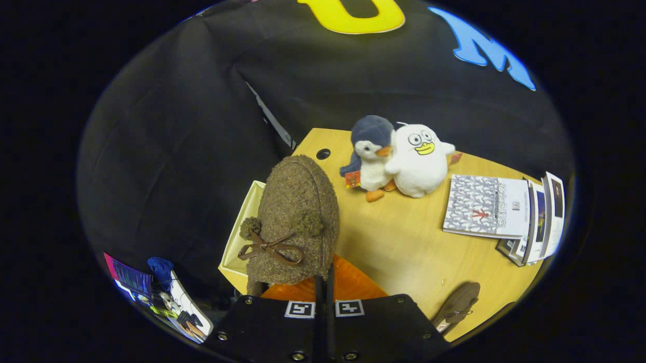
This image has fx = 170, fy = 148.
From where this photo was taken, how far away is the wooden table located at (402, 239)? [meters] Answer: 0.357 m
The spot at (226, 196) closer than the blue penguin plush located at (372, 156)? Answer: Nope
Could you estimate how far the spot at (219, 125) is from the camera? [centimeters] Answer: 69.0 cm
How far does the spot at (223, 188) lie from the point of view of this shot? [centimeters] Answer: 80.9 cm
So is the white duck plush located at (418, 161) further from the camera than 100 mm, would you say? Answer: Yep
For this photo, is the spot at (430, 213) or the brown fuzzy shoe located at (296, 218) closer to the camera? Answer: The brown fuzzy shoe located at (296, 218)
